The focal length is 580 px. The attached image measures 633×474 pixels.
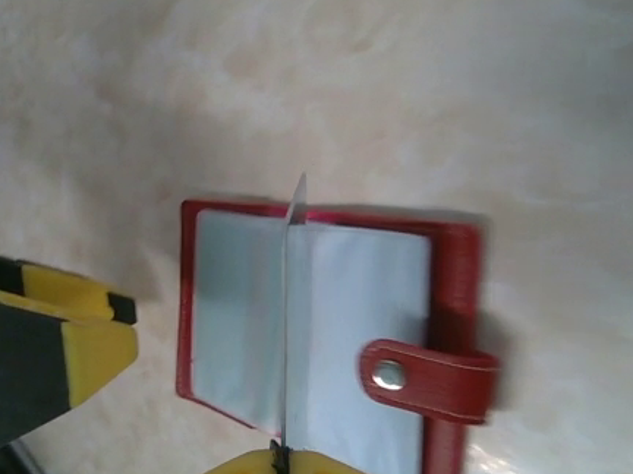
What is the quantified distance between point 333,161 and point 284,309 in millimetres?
64

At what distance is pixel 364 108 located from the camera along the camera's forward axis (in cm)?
22.4

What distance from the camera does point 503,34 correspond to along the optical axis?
187mm

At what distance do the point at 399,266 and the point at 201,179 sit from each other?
0.13 m

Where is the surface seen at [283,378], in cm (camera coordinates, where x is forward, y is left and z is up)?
(23.6, 1.4, -5.9)

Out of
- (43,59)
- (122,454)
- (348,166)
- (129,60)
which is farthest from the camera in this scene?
(43,59)

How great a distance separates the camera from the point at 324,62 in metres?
0.24

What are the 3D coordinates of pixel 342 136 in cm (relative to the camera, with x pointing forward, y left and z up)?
(23.1, -1.0, 4.0)

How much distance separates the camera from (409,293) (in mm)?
201

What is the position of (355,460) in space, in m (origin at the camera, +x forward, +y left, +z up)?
(0.219, -0.015, -0.086)

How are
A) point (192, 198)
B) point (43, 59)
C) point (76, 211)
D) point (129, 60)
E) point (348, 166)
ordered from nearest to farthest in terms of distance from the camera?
point (348, 166)
point (192, 198)
point (129, 60)
point (76, 211)
point (43, 59)

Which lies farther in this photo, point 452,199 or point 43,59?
point 43,59

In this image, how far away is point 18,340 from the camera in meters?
0.21

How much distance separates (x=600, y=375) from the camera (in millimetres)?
170

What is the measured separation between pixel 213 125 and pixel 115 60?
0.348ft

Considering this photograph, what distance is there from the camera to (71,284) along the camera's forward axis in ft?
0.97

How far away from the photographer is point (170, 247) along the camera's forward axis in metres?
0.31

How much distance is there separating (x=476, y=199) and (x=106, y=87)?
10.12 inches

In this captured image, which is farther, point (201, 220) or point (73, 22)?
point (73, 22)

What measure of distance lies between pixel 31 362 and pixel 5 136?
0.33m

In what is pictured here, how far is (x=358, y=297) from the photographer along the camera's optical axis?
0.21 metres

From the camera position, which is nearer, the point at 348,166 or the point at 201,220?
the point at 348,166

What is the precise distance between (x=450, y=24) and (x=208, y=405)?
20.1 centimetres
